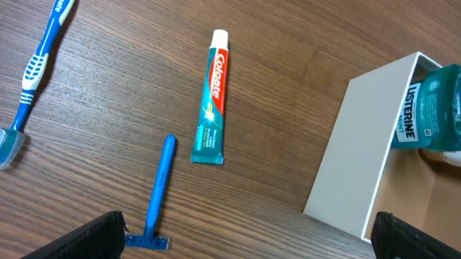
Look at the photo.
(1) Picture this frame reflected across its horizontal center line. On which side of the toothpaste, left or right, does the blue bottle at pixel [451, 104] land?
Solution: right
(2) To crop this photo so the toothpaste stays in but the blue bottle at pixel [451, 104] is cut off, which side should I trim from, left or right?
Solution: right
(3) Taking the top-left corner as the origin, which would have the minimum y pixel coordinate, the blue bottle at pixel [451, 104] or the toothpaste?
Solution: the blue bottle
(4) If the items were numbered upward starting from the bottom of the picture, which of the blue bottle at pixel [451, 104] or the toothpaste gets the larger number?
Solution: the blue bottle
